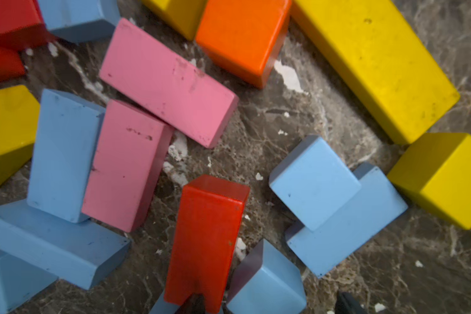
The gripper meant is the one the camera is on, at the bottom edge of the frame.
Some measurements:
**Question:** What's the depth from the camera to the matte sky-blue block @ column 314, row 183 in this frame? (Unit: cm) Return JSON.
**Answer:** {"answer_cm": 9.2}

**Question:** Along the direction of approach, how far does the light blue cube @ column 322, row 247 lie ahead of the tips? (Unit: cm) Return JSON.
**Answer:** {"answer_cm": 2.5}

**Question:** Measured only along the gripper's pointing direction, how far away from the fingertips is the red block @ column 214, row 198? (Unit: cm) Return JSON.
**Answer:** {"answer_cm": 2.0}

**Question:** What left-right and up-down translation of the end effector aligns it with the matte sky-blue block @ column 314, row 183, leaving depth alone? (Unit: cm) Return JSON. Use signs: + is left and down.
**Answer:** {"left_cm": -2.1, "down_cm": -4.6}

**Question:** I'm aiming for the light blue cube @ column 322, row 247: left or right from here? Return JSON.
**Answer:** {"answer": "right"}

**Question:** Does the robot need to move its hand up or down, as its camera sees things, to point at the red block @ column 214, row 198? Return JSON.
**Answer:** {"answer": "up"}

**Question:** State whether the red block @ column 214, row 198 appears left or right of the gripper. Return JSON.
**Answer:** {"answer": "left"}

